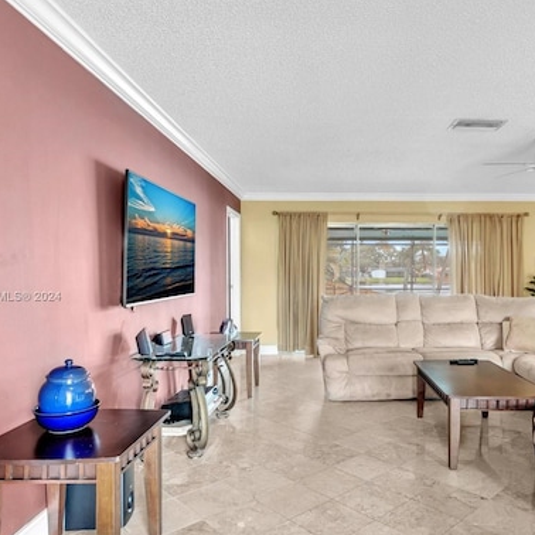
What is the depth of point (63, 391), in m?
1.719
